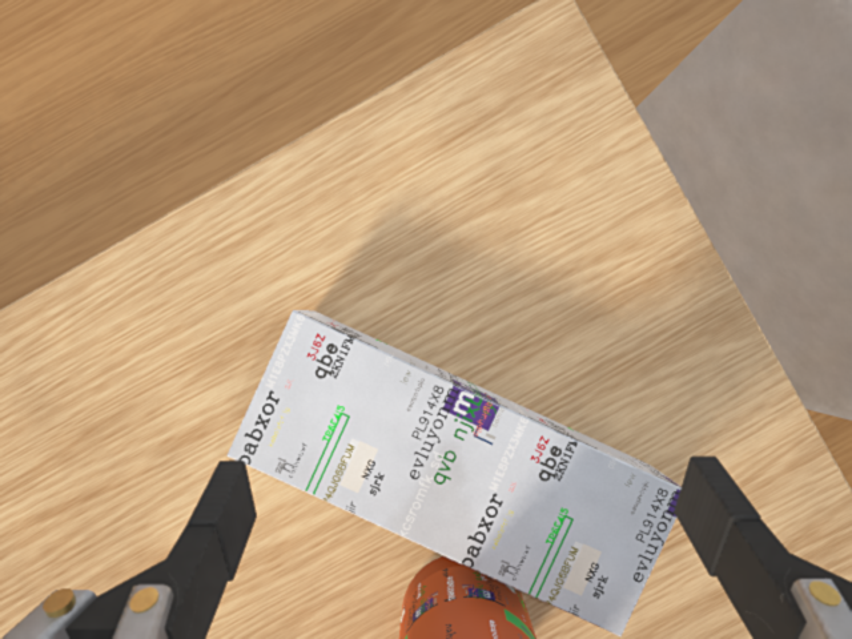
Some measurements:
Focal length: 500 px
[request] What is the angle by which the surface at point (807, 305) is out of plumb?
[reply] 0°.
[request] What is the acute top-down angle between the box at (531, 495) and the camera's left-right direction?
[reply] 25°.
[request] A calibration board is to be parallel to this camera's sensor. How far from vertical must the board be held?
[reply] 89°.
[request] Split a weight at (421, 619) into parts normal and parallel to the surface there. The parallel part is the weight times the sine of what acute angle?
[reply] 90°.
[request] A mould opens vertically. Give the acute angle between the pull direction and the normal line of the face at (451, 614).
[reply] 90°.
